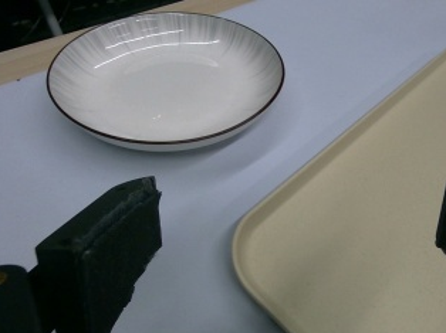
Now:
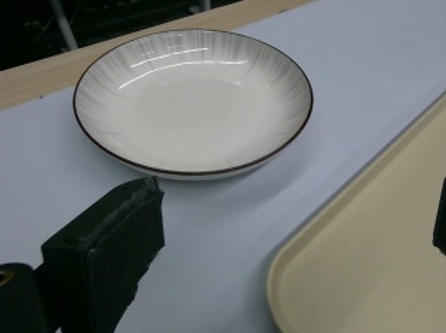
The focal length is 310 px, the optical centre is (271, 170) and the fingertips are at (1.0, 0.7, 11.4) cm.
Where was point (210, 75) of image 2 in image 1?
[188, 57]
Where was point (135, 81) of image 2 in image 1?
[111, 62]
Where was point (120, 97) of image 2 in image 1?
[95, 77]
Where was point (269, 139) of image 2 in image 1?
[242, 114]
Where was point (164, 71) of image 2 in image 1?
[140, 53]
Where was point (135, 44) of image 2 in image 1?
[111, 26]
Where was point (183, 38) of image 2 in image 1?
[160, 21]
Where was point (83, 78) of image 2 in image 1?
[57, 58]
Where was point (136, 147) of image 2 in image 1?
[112, 122]
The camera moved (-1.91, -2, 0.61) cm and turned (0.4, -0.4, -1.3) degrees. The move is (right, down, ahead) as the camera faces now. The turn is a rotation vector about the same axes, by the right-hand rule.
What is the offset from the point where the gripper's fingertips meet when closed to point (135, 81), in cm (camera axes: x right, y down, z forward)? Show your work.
In image 1: (111, 62)
Lens distortion: small
Corrected for the turn = (111, 62) rotated by (-0.4, 0.4, 1.3) degrees = (117, 61)
Shift in y = 61 - 81 = -20 px
Pixels from centre = 61 - 170 = -109 px
Depth = (focal length · move down - pixels from centre · move ahead) / shift = (310 · (-2) - (-109) · 0.61) / (-20) = (-620 - (-66.49)) / (-20) = -553.51 / (-20) = 27.7 cm
Right of the camera ≈ -12.3 cm
Down from the camera ≈ -8.0 cm
From the fingertips = (right, down, depth) - fingertips = (-12.3, -8.0, 27.7) - (1.0, 0.7, 11.4) = (-13.3, -8.7, 16.3) cm
Is that point where the fingertips would close? no
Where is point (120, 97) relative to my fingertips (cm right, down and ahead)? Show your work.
In image 1: (95, 77)
Lens distortion: small
Corrected for the turn = (95, 77) rotated by (-0.4, 0.4, 1.3) degrees = (100, 76)
Shift in y = 76 - 97 = -21 px
Pixels from centre = 76 - 170 = -94 px
Depth = (focal length · move down - pixels from centre · move ahead) / shift = (310 · (-2) - (-94) · 0.61) / (-21) = (-620 - (-57.34)) / (-21) = -562.66 / (-21) = 26.8 cm
Right of the camera ≈ -13.2 cm
Down from the camera ≈ -6.4 cm
From the fingertips = (right, down, depth) - fingertips = (-13.2, -6.4, 26.8) - (1.0, 0.7, 11.4) = (-14.2, -7.1, 15.4) cm
Is that point where the fingertips would close? no
